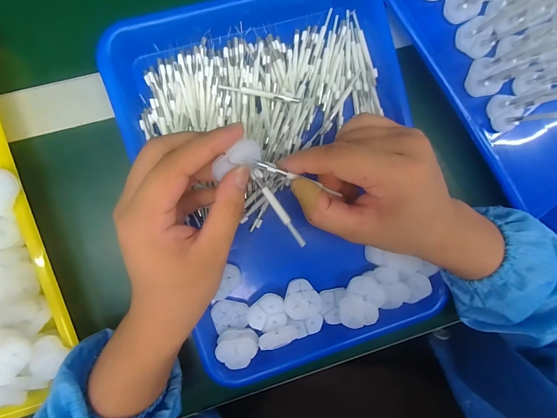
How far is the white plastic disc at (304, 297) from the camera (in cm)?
29.8
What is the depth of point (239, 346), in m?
0.281
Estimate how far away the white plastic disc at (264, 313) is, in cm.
29.3
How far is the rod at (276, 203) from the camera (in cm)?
21.0
